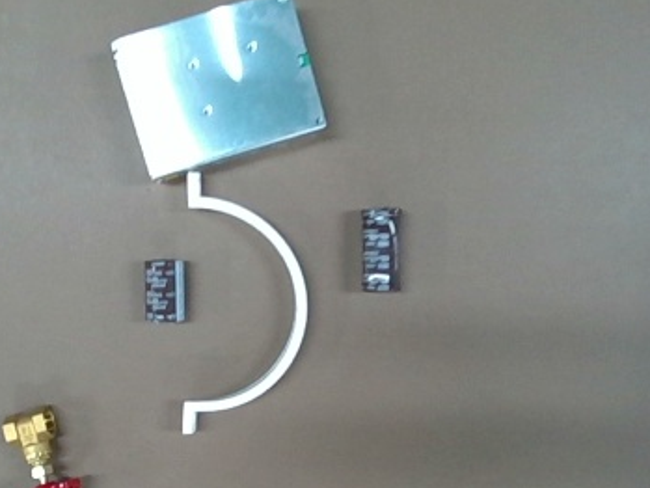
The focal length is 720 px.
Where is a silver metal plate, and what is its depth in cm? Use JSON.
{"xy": [220, 86], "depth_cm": 50.5}
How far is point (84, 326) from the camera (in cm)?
56.8
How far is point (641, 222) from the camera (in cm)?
55.5
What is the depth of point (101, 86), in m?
0.543
